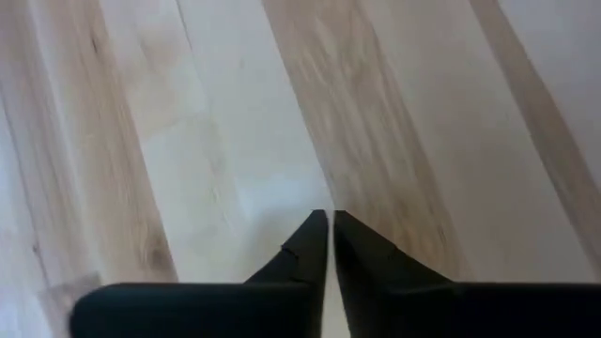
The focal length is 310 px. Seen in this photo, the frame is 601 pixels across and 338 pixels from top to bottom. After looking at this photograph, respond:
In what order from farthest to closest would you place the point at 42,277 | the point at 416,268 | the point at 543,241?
the point at 42,277 > the point at 543,241 > the point at 416,268

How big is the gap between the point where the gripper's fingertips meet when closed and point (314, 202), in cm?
3.5

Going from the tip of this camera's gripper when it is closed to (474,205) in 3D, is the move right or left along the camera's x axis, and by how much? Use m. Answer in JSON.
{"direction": "right", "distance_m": 0.065}

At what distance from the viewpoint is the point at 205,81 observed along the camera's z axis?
157 millimetres

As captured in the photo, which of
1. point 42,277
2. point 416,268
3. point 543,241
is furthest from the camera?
point 42,277

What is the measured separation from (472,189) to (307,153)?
0.075m

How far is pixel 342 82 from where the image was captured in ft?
0.474

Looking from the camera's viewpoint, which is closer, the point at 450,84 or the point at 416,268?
the point at 416,268

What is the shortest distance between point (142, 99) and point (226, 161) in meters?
0.060

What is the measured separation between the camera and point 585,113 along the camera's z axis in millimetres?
126

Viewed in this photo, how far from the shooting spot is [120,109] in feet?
0.538

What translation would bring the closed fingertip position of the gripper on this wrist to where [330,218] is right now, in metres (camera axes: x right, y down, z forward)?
(0.002, 0.003, 0.033)

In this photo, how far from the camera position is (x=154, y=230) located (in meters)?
0.157

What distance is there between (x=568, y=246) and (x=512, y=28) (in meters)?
0.096

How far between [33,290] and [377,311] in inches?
7.84

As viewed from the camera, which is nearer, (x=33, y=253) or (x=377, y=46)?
(x=377, y=46)

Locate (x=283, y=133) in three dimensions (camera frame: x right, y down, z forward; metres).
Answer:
(-0.010, -0.018, 0.148)

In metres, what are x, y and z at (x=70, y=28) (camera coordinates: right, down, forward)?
(-0.133, -0.082, 0.172)

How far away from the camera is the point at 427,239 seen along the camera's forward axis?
134 mm

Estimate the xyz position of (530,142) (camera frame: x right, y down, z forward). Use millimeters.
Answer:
(98, -13, 129)

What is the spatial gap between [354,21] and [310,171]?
0.075 meters

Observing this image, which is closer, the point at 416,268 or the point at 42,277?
the point at 416,268

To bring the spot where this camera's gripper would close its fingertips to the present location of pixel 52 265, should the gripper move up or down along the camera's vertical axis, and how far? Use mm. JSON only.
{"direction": "down", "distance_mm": 33}

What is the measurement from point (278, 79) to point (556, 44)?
12.3 cm

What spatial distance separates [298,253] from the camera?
0.071 m

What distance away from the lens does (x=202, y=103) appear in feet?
0.512

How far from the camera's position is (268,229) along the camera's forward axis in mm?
147
